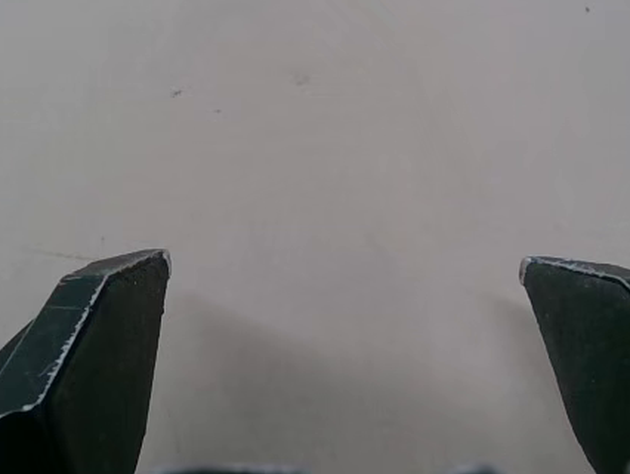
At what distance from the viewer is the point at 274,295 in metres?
0.124

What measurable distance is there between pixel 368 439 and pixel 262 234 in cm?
5.3

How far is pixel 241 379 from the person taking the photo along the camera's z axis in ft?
0.363

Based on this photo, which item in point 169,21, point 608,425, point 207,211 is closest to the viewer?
point 608,425

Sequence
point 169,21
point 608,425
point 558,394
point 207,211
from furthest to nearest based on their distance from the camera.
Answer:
point 169,21
point 207,211
point 558,394
point 608,425

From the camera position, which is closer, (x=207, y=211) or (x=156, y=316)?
(x=156, y=316)

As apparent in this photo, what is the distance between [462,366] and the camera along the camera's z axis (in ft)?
0.371

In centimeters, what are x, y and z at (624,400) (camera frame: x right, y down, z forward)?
(3.9, 2.1, 7.4)

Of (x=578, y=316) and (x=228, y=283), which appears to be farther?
(x=228, y=283)

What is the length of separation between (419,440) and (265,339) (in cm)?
3.5

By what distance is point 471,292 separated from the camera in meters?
0.124

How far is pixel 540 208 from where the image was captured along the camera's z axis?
14.0 centimetres

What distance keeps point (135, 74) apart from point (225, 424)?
11.5cm

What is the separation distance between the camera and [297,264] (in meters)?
0.130

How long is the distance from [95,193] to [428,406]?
0.094 m

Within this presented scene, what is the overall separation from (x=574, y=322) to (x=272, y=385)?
0.179ft

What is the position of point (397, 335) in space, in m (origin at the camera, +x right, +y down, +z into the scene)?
(0.017, 0.020, 0.118)

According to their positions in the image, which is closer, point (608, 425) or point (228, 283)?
point (608, 425)

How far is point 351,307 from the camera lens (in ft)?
0.402

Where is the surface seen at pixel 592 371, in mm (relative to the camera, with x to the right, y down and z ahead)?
(39, 19, 82)

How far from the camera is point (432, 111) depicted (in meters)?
0.163

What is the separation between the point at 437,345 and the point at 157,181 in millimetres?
79

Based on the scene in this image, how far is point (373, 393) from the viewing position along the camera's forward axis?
11.0cm
